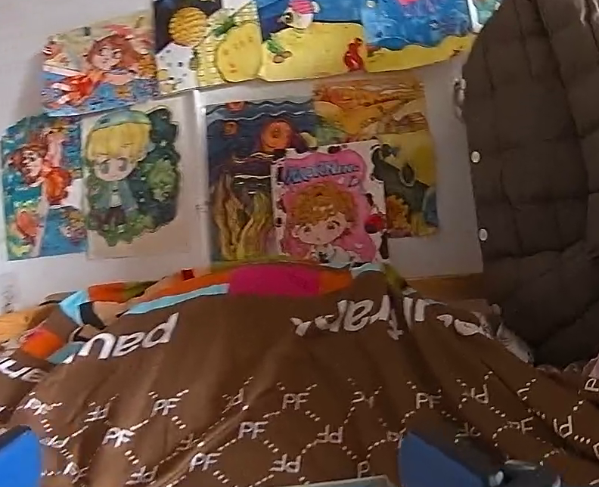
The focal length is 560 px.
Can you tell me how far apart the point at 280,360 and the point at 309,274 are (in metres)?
0.212

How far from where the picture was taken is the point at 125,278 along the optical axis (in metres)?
1.308

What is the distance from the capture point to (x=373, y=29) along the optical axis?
4.122 feet

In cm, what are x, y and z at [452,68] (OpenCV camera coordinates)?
(36.6, -41.2, 124.4)

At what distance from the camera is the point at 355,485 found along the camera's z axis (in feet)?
1.820

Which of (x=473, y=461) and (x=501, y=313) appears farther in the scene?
(x=501, y=313)

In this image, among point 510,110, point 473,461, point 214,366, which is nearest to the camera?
point 473,461

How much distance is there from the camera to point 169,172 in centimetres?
130.0

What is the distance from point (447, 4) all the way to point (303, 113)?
0.453 metres

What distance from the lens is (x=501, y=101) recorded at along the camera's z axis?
90.0 cm

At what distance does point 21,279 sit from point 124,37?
0.684 meters

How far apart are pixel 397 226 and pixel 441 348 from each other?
57.3cm

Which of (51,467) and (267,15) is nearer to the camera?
(51,467)

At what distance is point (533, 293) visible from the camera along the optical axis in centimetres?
81.8

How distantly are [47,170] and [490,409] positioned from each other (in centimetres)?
119.3

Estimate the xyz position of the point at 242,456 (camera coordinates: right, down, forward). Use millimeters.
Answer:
(-64, 252, 630)

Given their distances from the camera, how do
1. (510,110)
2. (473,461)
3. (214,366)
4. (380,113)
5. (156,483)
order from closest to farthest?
(473,461)
(156,483)
(214,366)
(510,110)
(380,113)

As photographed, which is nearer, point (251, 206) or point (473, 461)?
point (473, 461)

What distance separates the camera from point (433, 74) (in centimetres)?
124.8

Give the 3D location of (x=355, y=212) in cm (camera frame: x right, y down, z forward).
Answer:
(12.7, -7.1, 125.6)

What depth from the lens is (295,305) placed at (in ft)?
2.797

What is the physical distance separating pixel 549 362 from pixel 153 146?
985 mm

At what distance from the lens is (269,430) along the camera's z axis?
2.184 feet
